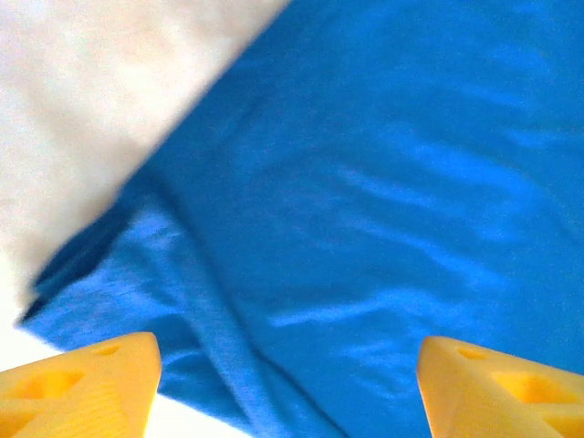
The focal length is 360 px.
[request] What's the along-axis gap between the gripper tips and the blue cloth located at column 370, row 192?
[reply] 12.1 centimeters.
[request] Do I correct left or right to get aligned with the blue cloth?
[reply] Right.
